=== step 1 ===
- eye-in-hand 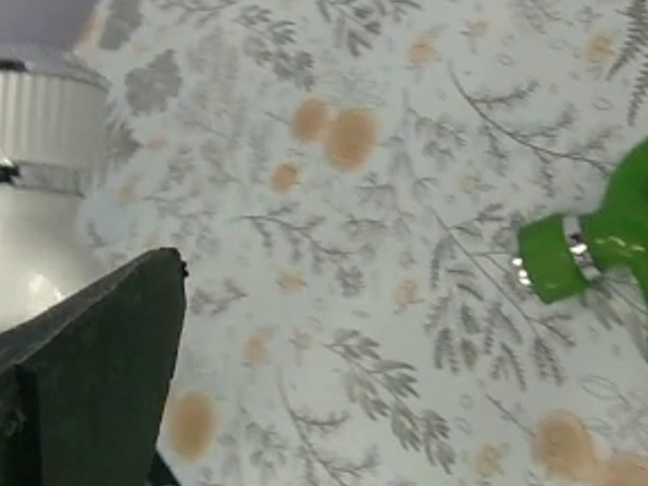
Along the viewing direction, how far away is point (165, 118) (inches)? About 25.9 inches
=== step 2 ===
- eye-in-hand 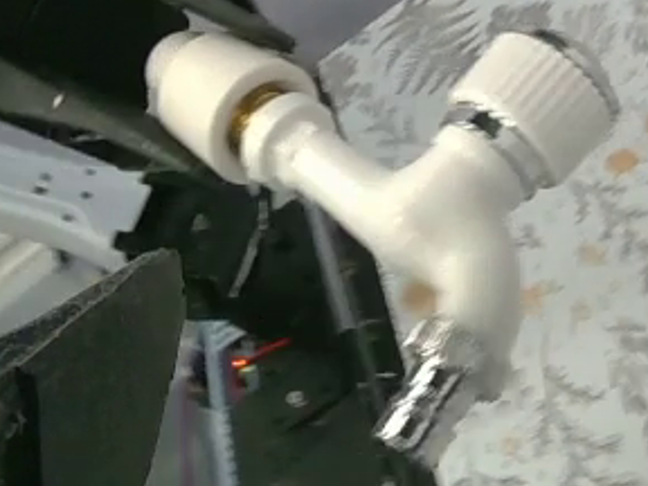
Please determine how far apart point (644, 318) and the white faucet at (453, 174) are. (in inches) About 12.7 inches
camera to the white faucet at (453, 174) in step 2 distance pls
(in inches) About 8.1 inches
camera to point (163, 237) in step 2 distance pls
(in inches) About 22.5 inches
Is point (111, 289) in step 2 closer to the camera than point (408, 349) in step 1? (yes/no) Yes
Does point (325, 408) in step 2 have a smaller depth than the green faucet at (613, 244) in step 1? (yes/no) No
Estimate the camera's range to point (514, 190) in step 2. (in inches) About 8.1 inches
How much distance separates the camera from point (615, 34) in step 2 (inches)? About 23.8 inches
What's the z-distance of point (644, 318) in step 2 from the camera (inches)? About 19.1 inches
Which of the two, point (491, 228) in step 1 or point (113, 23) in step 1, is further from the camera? Point (113, 23) in step 1
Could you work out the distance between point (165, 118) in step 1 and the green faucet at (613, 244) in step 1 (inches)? About 15.2 inches
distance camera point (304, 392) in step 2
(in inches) About 24.3 inches
